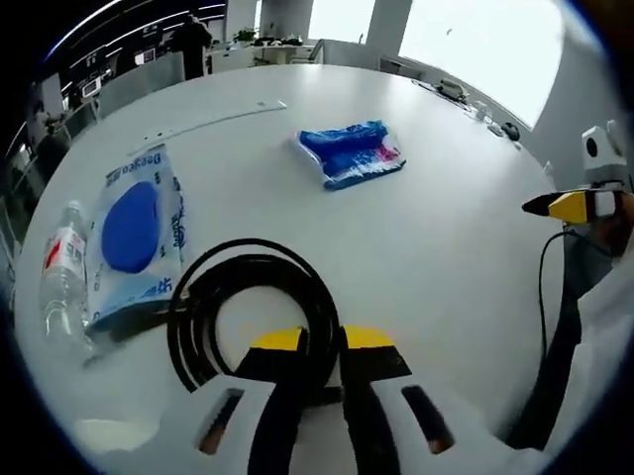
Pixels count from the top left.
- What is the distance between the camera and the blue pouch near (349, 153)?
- 0.227 meters
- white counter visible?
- yes
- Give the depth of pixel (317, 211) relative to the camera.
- 0.182 meters
